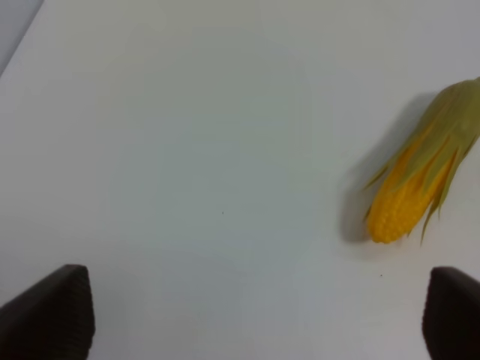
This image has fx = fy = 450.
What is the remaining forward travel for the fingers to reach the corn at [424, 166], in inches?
9.1 in

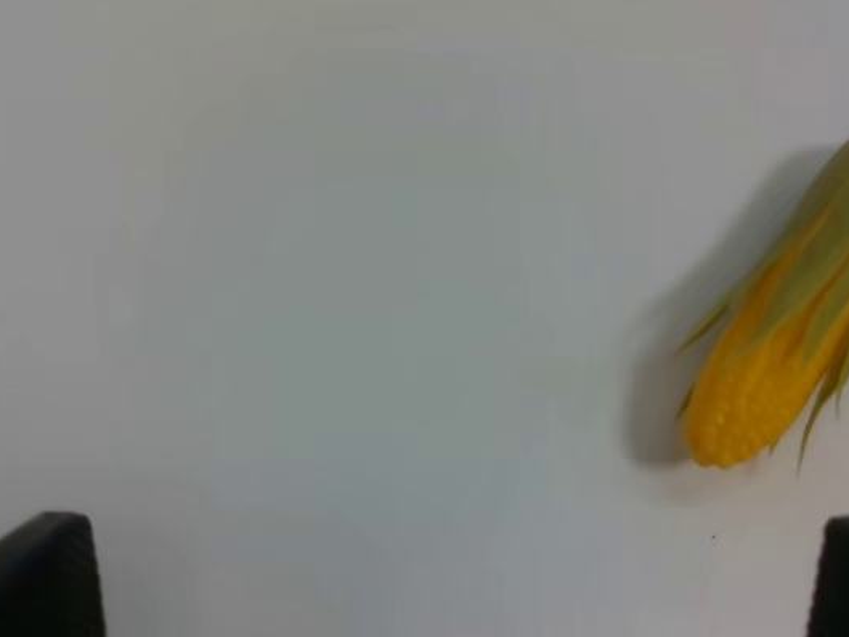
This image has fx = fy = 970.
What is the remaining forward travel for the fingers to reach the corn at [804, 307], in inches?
9.1 in

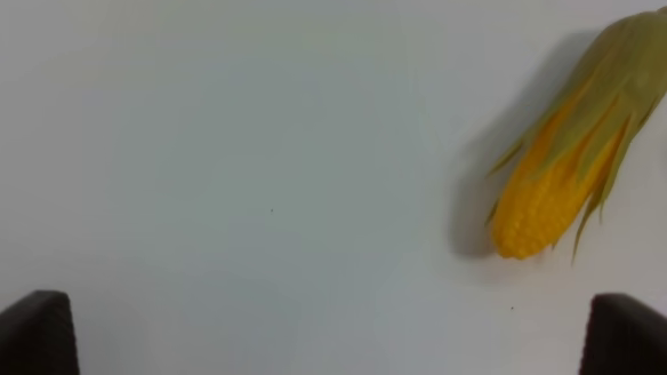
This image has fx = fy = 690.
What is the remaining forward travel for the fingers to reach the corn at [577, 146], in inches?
9.1 in

